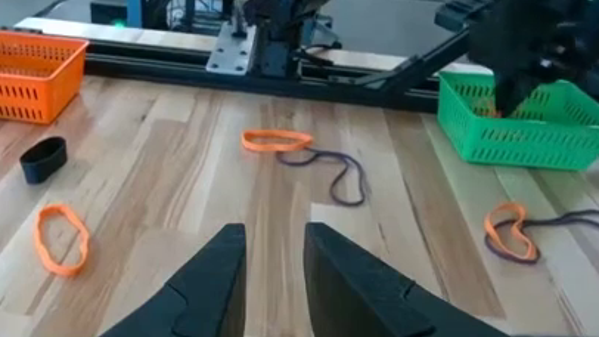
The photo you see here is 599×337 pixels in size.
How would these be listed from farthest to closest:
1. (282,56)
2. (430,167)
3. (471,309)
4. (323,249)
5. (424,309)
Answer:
(282,56)
(430,167)
(471,309)
(323,249)
(424,309)

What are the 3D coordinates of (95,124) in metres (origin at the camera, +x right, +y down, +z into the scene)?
(-0.212, -0.045, 0.473)

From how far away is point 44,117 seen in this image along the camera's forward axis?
451mm

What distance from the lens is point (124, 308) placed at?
29.6cm

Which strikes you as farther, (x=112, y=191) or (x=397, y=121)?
(x=397, y=121)

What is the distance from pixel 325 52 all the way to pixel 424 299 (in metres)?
0.674

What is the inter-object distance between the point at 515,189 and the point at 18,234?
0.438m

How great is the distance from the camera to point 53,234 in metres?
0.338

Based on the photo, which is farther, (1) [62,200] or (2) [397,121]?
(2) [397,121]

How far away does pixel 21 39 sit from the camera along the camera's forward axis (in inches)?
19.97

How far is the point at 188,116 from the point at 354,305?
0.466 meters

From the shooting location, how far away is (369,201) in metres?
0.431

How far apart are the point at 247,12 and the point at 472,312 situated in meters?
0.389

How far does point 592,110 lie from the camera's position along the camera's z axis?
532 millimetres

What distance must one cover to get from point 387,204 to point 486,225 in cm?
8.0

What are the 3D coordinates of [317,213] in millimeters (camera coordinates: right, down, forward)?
(14, 38, 407)

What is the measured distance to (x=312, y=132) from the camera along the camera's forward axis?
1.714 ft

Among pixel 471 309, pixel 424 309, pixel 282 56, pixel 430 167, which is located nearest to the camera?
pixel 424 309

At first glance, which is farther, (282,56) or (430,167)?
(282,56)

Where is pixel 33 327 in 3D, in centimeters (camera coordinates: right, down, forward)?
(-16.2, 9.7, 27.3)

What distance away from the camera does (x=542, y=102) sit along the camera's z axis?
58.2cm

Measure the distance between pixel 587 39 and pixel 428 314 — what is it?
426mm

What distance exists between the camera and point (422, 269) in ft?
1.212
